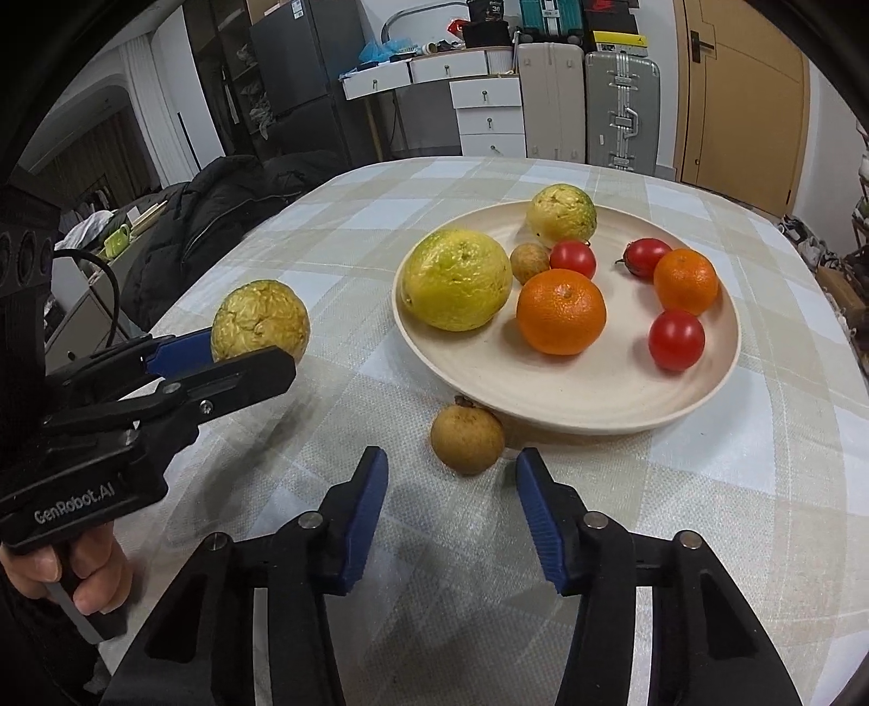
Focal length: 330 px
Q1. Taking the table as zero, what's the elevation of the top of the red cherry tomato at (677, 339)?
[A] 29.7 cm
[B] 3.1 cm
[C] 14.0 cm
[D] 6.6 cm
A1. [B]

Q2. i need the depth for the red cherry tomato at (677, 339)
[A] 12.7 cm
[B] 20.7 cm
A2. [A]

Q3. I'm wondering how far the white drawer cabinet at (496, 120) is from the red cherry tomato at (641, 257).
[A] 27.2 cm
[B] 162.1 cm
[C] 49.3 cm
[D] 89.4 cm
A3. [B]

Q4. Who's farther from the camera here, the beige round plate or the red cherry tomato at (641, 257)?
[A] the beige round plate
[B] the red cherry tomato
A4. [B]

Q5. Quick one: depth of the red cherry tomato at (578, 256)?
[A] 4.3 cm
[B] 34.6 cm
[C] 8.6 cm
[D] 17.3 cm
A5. [D]

